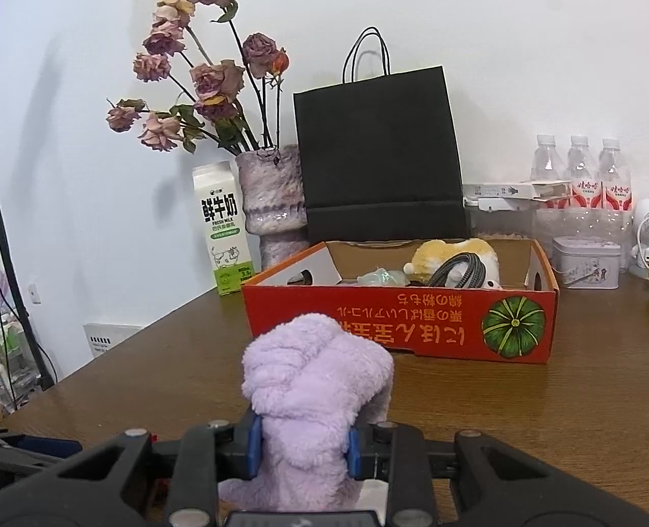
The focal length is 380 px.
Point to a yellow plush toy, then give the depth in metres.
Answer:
(450, 254), 0.407 metres

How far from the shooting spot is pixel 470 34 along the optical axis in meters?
0.539

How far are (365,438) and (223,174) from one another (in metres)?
0.605

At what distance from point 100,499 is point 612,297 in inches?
22.23

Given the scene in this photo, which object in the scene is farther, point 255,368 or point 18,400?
point 18,400

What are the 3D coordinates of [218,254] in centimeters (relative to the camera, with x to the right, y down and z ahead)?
(-18.2, -1.9, 63.9)

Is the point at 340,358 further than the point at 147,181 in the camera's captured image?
No

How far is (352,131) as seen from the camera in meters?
0.561

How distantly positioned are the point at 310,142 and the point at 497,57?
0.362 meters

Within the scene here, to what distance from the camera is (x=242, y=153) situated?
2.014 ft

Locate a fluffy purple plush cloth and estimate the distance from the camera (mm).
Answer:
(317, 400), 107 mm

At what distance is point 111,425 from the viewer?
11.23 inches

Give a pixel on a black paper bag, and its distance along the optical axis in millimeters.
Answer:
[379, 154], 552 millimeters

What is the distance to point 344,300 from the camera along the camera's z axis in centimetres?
36.1

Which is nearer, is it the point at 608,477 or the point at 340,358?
the point at 340,358

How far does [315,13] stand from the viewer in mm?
623

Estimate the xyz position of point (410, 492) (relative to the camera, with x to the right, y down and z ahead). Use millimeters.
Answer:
(17, 42, 60)

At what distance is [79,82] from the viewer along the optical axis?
877 mm

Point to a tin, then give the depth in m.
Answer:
(585, 262), 0.447 m

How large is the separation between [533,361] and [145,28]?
1047 millimetres

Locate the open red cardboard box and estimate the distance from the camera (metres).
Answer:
(404, 323), 0.342 metres

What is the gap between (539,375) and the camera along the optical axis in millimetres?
280
